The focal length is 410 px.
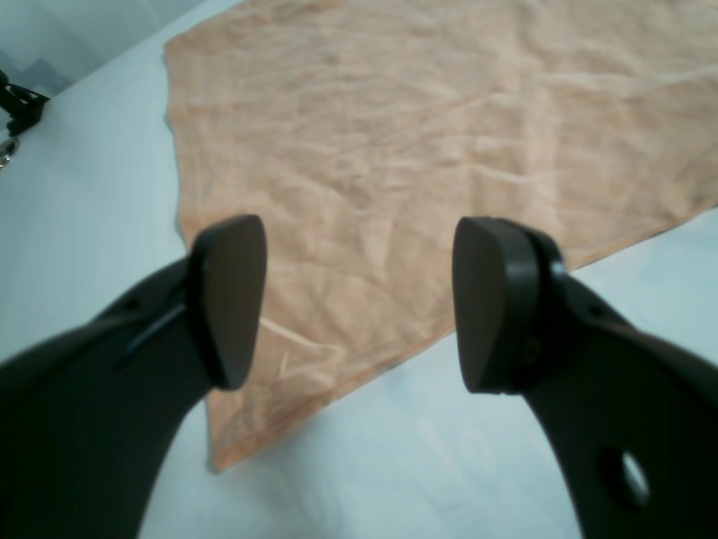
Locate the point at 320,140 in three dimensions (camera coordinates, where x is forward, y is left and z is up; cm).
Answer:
(31.3, 2.9, 9.9)

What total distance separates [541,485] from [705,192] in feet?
0.508

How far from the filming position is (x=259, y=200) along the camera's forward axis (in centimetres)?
30.8

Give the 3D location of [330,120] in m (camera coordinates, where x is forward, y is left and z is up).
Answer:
(0.319, 0.022, 0.116)

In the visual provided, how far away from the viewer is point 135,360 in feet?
0.236

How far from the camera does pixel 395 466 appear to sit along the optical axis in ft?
0.609

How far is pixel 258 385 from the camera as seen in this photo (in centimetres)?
23.1

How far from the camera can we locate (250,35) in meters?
0.454

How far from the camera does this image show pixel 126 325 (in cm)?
7.1

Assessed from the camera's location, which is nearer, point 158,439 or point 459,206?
point 158,439

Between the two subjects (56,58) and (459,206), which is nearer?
(459,206)

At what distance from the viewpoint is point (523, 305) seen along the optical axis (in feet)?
0.261

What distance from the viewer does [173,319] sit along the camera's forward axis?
80 millimetres

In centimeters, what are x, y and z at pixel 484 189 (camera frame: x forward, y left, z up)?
(23.4, -7.2, 4.6)

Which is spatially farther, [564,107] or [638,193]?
[564,107]

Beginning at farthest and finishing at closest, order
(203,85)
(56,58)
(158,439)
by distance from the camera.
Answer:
(56,58)
(203,85)
(158,439)

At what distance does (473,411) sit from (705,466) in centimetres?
13.7

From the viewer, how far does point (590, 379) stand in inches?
2.82

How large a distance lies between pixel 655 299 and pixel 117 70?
68.7cm

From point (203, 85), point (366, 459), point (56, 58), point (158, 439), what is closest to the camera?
point (158, 439)

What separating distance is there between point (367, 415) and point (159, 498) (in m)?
0.132

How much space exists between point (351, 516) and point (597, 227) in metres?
0.181

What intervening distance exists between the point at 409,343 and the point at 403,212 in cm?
8.3
